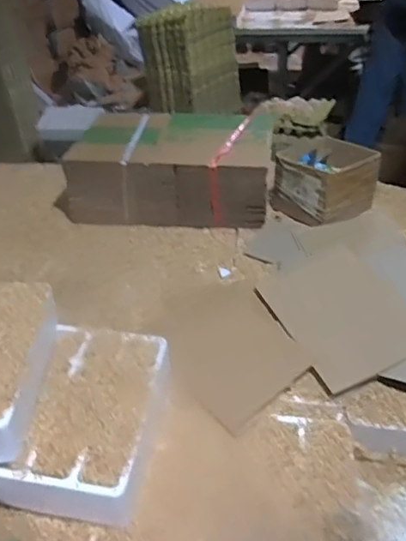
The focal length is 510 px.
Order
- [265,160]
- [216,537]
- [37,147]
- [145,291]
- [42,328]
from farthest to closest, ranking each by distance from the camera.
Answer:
[37,147] > [265,160] > [145,291] > [42,328] > [216,537]

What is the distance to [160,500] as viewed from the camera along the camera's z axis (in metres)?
0.645

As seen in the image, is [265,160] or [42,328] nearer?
[42,328]

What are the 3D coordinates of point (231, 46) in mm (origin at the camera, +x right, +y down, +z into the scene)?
(115, -902, 1987)

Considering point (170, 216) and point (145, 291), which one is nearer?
point (145, 291)

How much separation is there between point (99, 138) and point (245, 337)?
560 mm

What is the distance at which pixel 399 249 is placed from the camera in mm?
910

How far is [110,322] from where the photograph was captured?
2.884 feet

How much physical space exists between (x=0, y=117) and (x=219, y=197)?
174.8cm

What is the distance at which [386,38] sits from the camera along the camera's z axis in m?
2.344

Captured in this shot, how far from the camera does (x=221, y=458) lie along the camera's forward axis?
2.247ft

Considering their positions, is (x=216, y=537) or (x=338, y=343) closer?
(x=216, y=537)

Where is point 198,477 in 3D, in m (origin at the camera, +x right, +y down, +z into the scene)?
(-0.007, 0.255, 0.664)

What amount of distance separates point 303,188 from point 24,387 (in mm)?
675

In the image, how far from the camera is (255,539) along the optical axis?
2.035 feet

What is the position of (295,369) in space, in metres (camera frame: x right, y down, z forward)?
(0.140, 0.150, 0.816)

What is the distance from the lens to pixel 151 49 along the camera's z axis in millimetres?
1919

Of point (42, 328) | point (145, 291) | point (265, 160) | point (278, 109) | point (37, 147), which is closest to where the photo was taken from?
point (42, 328)

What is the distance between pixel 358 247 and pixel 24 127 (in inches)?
77.27

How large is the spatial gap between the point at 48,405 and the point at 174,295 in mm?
340

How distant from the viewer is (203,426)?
713 millimetres

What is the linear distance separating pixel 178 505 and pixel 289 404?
0.212m

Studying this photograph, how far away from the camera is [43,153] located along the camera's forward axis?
2.476 metres
